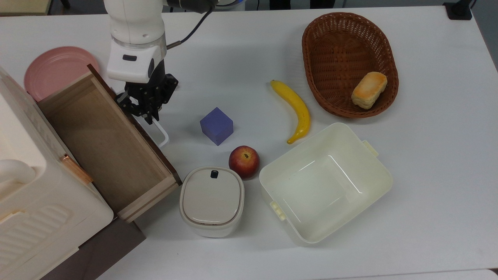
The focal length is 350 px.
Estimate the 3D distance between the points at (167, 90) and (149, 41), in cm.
16.9
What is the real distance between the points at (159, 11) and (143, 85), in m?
0.15
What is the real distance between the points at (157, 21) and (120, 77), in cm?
10.7
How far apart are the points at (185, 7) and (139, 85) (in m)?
0.16
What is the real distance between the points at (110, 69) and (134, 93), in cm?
11.5
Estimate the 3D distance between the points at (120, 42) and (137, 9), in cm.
7.3
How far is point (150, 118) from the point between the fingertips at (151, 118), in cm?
2.1
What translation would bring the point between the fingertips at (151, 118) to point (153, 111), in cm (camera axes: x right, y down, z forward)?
1.1, -1.5, -2.1
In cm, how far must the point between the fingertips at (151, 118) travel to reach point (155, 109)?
3.8
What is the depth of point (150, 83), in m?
0.63
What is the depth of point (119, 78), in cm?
55.0
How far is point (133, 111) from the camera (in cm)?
68.4
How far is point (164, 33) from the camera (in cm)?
58.0
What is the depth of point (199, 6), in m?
0.58
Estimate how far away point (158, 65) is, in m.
0.61
